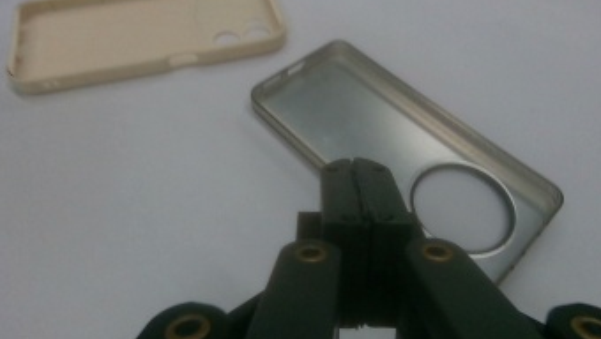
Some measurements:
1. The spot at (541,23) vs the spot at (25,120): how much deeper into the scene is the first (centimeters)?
about 6.0 cm
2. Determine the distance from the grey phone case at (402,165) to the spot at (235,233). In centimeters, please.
about 9.5 cm
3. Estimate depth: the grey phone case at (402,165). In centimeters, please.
about 20.8 cm
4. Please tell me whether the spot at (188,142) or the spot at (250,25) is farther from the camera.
the spot at (250,25)
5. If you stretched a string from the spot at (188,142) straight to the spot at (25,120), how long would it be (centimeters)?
about 9.3 cm
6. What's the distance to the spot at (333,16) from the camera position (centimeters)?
about 27.6 cm
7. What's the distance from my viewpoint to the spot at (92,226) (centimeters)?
about 18.6 cm
